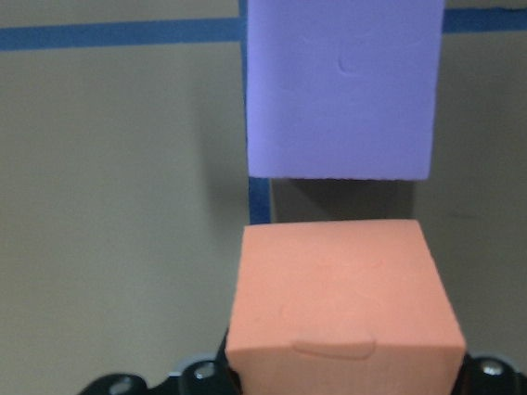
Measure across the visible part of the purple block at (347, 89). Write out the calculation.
True size ≈ 5.8 cm
Opposite edges: (248, 88), (434, 90)
Size in pixels = √((434 - 248)² + (90 - 88)²) = 186 px
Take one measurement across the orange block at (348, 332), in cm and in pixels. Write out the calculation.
True size ≈ 6.0 cm
Opposite edges: (229, 332), (459, 332)
Size in pixels = 459 - 229 = 230 px
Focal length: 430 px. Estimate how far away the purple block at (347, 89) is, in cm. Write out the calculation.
Depth = focal length × true size / size in pixels = 430 × 5.8 / 186 = 13.4 cm
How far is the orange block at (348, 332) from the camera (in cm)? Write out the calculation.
Depth = focal length × true size / size in pixels = 430 × 6.0 / 230 = 11.2 cm
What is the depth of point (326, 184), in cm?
20.1
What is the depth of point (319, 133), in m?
0.138
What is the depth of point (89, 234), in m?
0.212
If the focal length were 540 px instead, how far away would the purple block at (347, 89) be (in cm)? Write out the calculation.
Depth = focal length × true size / size in pixels = 540 × 5.8 / 186 = 16.8 cm
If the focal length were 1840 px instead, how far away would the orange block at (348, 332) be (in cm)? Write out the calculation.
Depth = focal length × true size / size in pixels = 1840 × 6.0 / 230 = 48.0 cm
